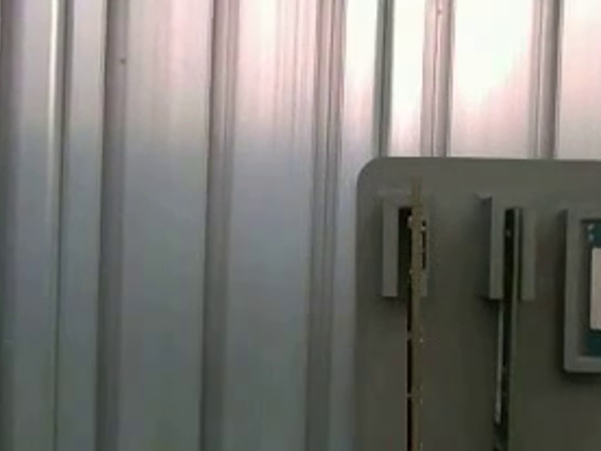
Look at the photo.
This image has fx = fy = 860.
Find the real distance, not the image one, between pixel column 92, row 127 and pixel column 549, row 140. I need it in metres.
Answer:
0.171 m
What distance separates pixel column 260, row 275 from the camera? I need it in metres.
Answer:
0.321 m
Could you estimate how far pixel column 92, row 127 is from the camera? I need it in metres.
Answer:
0.329 m
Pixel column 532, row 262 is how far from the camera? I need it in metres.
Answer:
0.285 m
